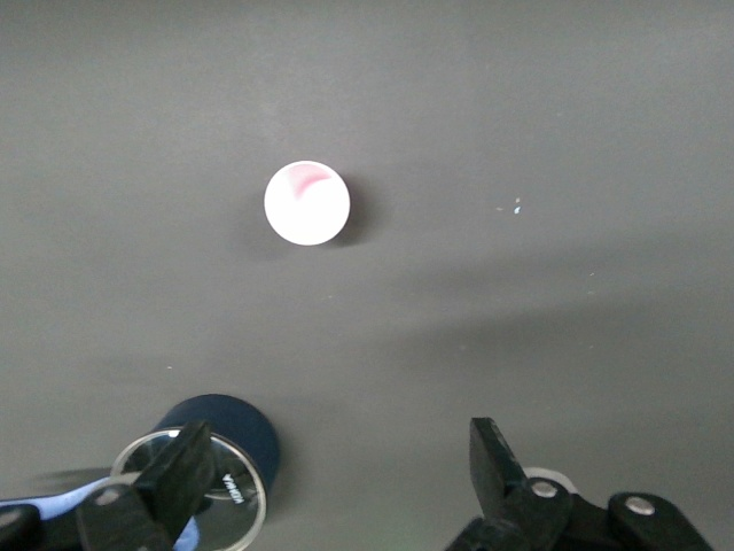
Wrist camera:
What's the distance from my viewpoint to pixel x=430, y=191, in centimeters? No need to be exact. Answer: Around 47 cm
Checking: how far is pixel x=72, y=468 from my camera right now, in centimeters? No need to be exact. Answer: Around 58 cm
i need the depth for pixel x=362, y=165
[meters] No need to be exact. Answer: Around 0.47 m
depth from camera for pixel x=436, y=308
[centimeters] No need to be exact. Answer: Around 51 cm
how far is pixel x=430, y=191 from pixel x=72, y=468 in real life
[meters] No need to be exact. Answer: Around 0.58 m
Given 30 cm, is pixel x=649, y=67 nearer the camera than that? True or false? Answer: False
